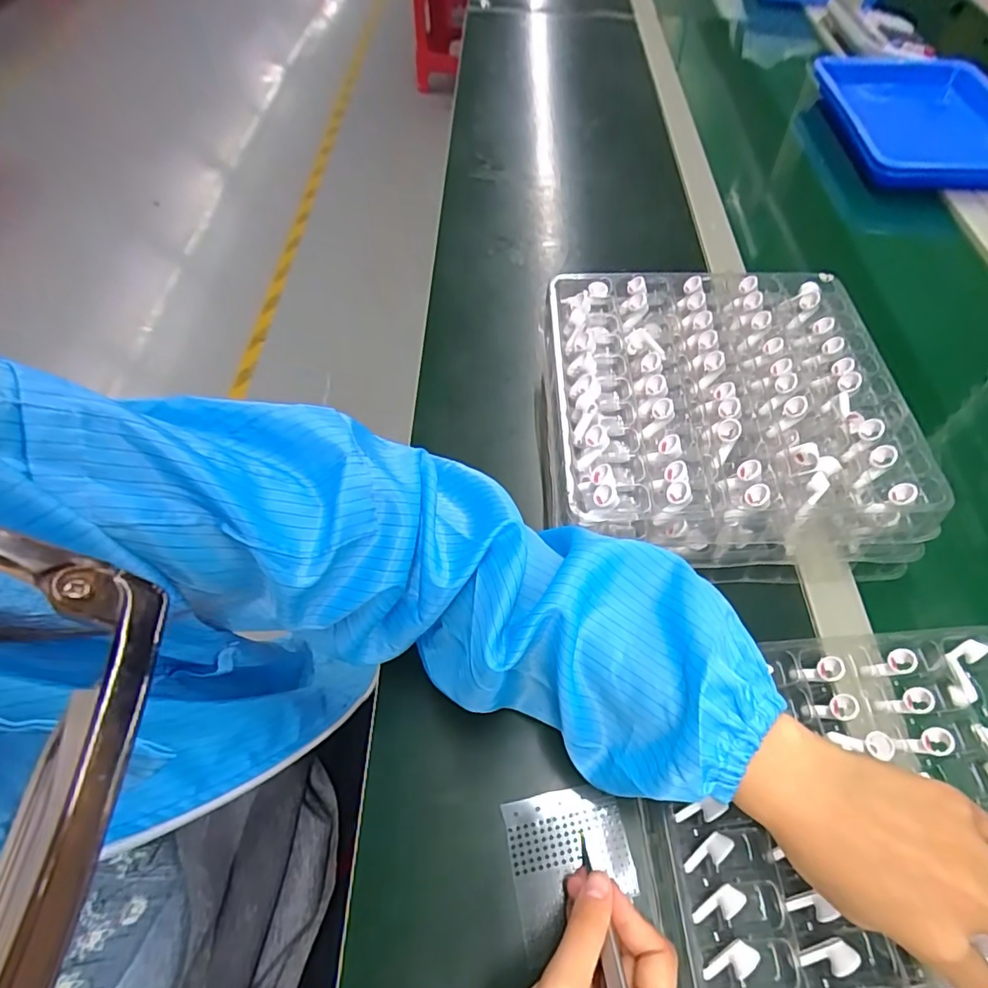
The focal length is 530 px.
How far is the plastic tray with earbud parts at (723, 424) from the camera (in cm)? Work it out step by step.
Edge pixels: (543, 475), (945, 475)
Actual size ~ 31.5 cm
Size in pixels = 945 - 543 = 402 px
Depth = focal length * actual size / size in pixels = 530 * 31.5 / 402 = 41.5 cm
